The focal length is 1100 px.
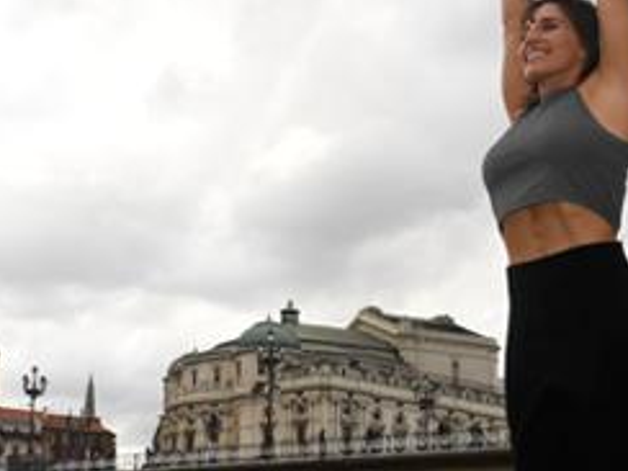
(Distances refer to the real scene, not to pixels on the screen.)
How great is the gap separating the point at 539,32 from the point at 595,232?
707mm

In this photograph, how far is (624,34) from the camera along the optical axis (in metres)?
3.57

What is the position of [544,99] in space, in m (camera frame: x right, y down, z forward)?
(0.70, -0.42, 3.64)

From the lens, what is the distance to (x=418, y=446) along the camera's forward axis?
43467mm

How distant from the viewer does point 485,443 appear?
3907 cm

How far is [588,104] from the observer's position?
11.5 feet

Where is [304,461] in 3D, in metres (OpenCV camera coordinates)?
(-0.37, 8.93, 43.34)

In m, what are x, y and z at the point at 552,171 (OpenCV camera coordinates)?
(0.69, -0.18, 3.43)

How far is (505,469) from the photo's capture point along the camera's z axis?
126 ft

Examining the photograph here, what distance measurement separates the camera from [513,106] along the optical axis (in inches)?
153

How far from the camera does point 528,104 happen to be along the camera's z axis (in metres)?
3.80

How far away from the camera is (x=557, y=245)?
341 cm

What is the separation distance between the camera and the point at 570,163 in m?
3.41
